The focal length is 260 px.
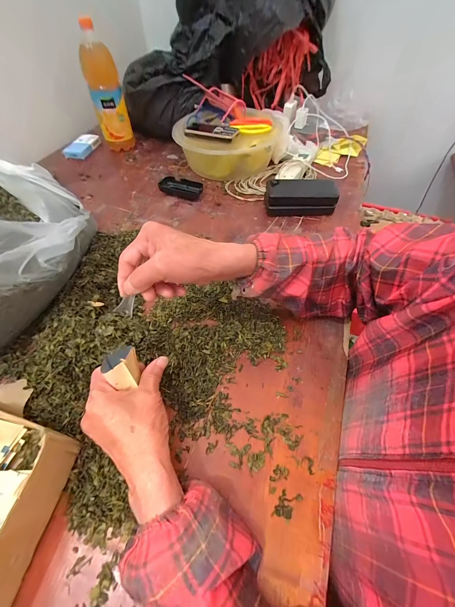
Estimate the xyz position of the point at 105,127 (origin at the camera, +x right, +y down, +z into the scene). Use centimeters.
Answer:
(-34.6, -50.2, 73.6)

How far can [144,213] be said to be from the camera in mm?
611

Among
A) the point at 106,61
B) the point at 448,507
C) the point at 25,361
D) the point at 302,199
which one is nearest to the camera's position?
the point at 448,507

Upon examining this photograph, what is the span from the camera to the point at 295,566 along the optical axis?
10.34 inches

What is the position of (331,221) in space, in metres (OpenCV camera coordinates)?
(0.233, -0.186, 0.582)

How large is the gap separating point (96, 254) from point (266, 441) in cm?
40.2

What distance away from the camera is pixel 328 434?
0.330 meters

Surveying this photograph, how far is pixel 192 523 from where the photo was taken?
0.698 ft

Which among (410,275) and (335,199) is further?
(335,199)

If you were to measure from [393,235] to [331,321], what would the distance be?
0.532 feet

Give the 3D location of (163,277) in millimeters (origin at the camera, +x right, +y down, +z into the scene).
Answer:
(-67, -27, 270)

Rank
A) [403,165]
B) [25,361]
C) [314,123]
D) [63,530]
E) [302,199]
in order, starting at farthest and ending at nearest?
1. [403,165]
2. [314,123]
3. [302,199]
4. [25,361]
5. [63,530]

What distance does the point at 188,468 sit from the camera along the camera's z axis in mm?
309

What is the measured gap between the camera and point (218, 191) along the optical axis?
652mm

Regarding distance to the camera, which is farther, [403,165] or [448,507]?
[403,165]

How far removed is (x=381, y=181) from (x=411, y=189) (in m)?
0.164

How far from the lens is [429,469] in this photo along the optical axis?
0.630 ft

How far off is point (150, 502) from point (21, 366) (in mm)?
290

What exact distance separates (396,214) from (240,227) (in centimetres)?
61.4

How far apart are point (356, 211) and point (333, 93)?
0.402 m

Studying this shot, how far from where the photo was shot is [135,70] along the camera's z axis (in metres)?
0.761

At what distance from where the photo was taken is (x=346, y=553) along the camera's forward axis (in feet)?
0.836

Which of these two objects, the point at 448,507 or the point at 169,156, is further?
the point at 169,156
